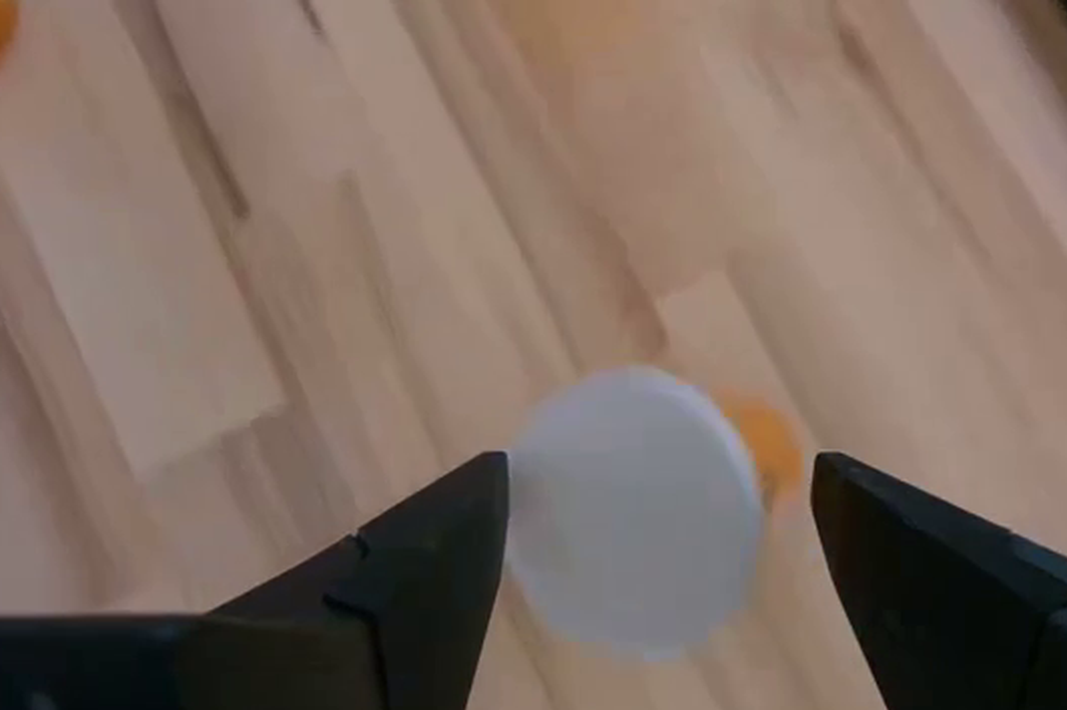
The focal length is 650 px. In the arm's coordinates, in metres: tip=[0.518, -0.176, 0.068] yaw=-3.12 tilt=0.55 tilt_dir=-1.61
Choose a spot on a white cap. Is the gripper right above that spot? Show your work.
White cap: pixel (636, 510)
Where the gripper would land: (669, 476)
Offset right in the picture ≈ -0.005 m
Offset up in the picture ≈ -0.005 m
Picture right, in the arm's axes = (cos(yaw), sin(yaw)) = (cos(-3.12), sin(-3.12)) = (-1.000, -0.022)
Picture up, in the arm's axes = (-sin(yaw), cos(yaw)) = (0.022, -1.000)
Move = offset right × picture right + offset up × picture up = -0.005 × (-1.000, -0.022) + (-0.005) × (0.022, -1.000) = (0.005, 0.005) m
Goal = tip + move = (0.518, -0.176) + (0.005, 0.005) = (0.523, -0.171) m
Distance to move = √(0.005² + 0.005²) = 0.007 m
Lined up (within 0.02 m)? 0.007 < 0.02, so yes
